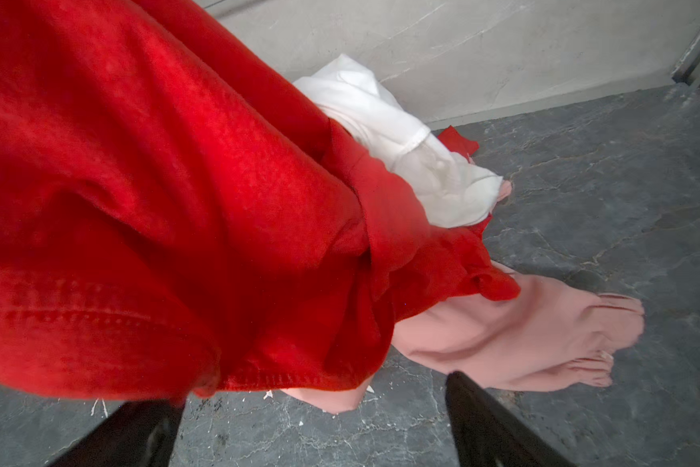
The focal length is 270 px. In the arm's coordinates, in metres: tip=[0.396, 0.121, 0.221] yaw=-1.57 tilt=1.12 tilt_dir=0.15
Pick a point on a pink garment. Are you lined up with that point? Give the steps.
Pink garment: at (539, 342)
Spot straight below the gripper: (378, 416)
Gap right in the image ≈ 0.135 m
Gap up in the image ≈ 0.039 m
Image right, in the arm's axes = (cos(yaw), sin(yaw)) = (cos(-1.57), sin(-1.57)) = (0.001, -1.000)
Image up, in the arm's axes = (-sin(yaw), cos(yaw)) = (1.000, 0.001)
Move = gap right × image right + gap up × image up = 0.135 × (0.001, -1.000) + 0.039 × (1.000, 0.001) = (0.039, -0.135) m
New position = tip + move = (0.396, 0.121) + (0.039, -0.135) = (0.435, -0.014) m
Length of the move = √(0.039² + (-0.135)²) = 0.141 m
Lined up (within 0.02 m)? 0.141 ≥ 0.02, so no
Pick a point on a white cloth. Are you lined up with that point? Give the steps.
White cloth: at (456, 189)
Spot straight below the gripper: (378, 416)
Gap right in the image ≈ 0.108 m
Gap up in the image ≈ 0.162 m
Image right, in the arm's axes = (cos(yaw), sin(yaw)) = (cos(-1.57), sin(-1.57)) = (0.001, -1.000)
Image up, in the arm's axes = (-sin(yaw), cos(yaw)) = (1.000, 0.001)
Move = gap right × image right + gap up × image up = 0.108 × (0.001, -1.000) + 0.162 × (1.000, 0.001) = (0.162, -0.108) m
New position = tip + move = (0.396, 0.121) + (0.162, -0.108) = (0.558, 0.013) m
Length of the move = √(0.162² + (-0.108)²) = 0.195 m
Lined up (within 0.02 m)? 0.195 ≥ 0.02, so no
